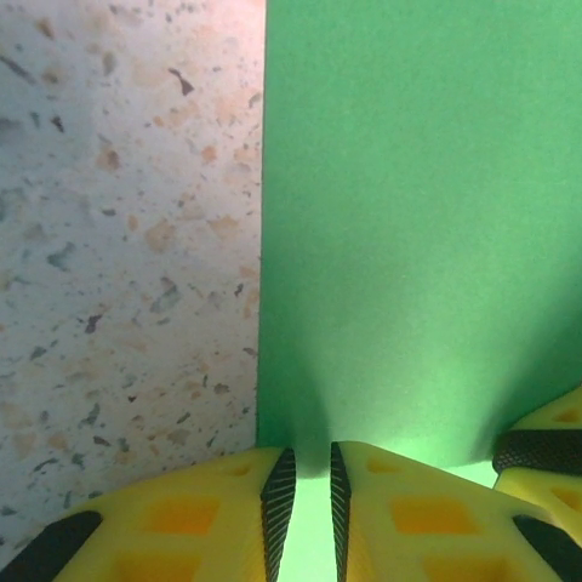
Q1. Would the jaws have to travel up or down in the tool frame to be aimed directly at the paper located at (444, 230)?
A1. up

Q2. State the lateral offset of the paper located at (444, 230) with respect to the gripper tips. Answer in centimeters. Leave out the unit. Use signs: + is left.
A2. -2.5

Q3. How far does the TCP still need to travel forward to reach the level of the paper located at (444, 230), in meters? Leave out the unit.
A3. 0.016

